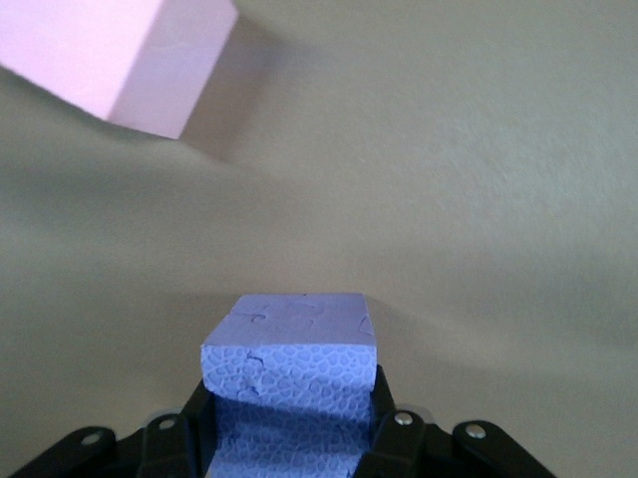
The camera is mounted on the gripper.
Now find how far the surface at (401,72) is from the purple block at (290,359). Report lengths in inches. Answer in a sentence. The 3D distance between the purple block at (290,359) and the surface at (401,72) comes to 5 in.
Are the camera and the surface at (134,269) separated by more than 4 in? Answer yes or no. yes
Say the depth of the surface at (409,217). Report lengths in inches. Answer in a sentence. The surface at (409,217) lies at roughly 7 in from the camera.
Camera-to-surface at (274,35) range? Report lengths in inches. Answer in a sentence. From the lens, the surface at (274,35) is about 7 in away.
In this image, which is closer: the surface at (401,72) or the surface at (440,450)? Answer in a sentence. Between the surface at (401,72) and the surface at (440,450), the one that comes first in depth is the surface at (440,450).
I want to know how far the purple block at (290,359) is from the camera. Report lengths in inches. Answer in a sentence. Looking through the camera, the purple block at (290,359) is about 5 in away.
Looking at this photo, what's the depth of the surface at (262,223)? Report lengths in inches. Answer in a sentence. The surface at (262,223) appears at a camera distance of 7 in.
